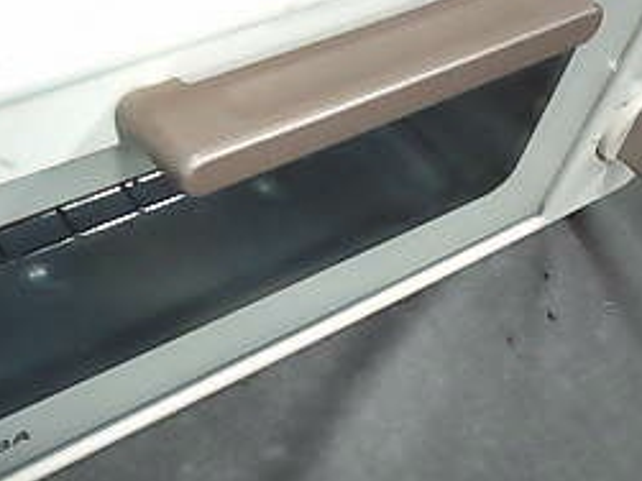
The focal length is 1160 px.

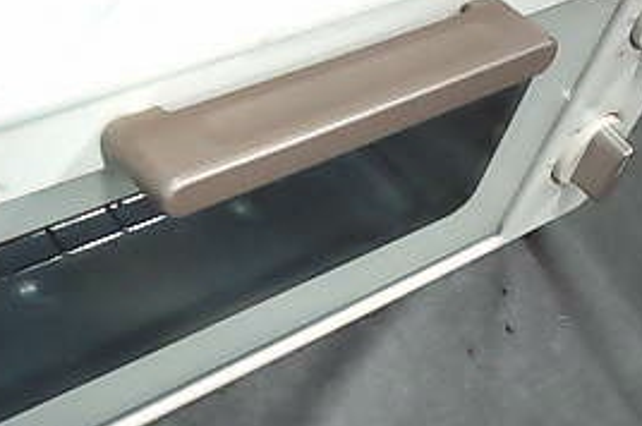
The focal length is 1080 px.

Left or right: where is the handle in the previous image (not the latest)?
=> Left
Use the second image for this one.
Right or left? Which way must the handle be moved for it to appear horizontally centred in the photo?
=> Right
